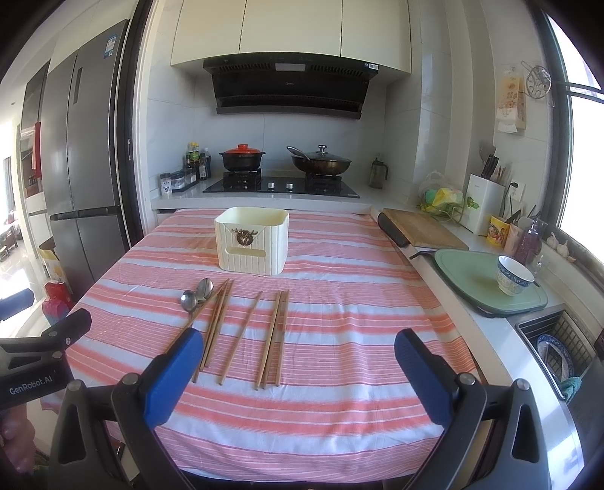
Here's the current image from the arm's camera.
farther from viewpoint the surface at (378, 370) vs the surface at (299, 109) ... the surface at (299, 109)
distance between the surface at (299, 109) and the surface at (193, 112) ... 27.9 in
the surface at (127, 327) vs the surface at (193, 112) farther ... the surface at (193, 112)
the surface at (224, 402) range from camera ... 10.2 in
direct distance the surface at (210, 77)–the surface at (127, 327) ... 61.3 in
